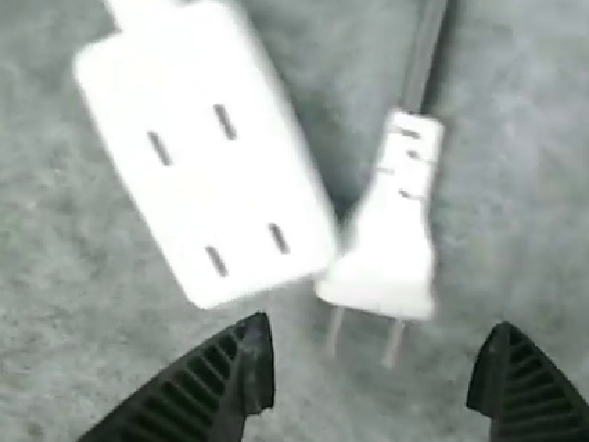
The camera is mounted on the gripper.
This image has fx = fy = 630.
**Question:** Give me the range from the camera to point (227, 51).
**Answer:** 11.2 centimeters

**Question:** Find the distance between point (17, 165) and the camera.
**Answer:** 13.3 centimeters

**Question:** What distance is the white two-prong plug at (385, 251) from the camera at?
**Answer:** 13.3 centimeters

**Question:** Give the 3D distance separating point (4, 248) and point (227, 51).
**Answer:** 7.0 centimeters

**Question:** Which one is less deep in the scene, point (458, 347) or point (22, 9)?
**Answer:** point (22, 9)

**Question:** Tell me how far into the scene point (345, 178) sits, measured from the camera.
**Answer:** 13.4 centimeters

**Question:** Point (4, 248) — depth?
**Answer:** 14.0 centimeters

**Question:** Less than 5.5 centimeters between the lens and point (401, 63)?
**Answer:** no

